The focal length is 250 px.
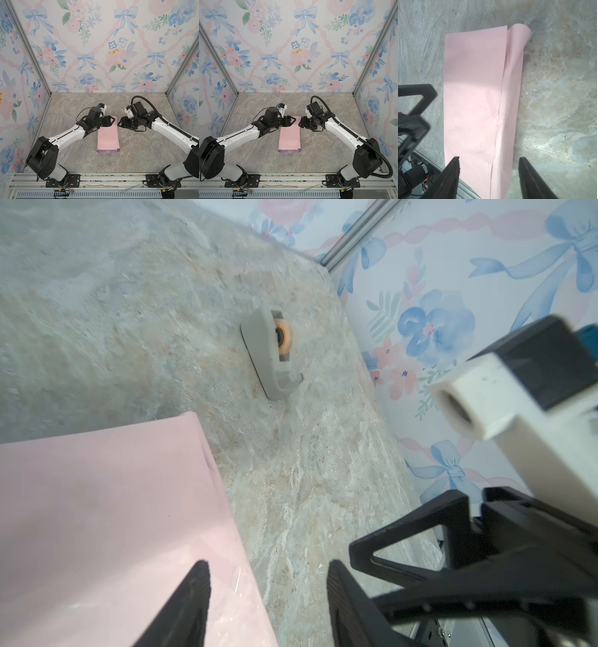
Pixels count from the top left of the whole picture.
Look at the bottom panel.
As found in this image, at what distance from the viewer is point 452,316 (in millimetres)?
578

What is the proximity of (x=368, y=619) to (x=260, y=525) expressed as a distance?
0.785 ft

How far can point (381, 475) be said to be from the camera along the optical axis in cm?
52.6

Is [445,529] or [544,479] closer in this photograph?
[544,479]

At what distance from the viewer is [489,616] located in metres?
0.107

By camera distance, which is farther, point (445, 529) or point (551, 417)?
point (445, 529)

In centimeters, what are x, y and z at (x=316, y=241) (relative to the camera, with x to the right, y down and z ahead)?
(4.0, -41.2, 62.9)

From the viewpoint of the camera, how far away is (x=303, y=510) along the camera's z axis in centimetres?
34.3

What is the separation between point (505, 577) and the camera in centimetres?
10.4

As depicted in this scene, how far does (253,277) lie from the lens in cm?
43.3

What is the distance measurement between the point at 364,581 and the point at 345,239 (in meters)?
0.704

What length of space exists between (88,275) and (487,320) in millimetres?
660

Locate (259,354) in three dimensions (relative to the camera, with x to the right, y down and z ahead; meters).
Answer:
(-0.058, -0.091, 0.354)

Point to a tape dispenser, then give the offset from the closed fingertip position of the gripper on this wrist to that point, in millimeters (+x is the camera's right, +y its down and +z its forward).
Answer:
(270,357), offset (-30, -136, 253)

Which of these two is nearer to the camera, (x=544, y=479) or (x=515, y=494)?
(x=544, y=479)

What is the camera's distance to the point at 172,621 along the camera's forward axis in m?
0.061

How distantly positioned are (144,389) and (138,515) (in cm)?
14.4

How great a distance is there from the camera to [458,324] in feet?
1.885
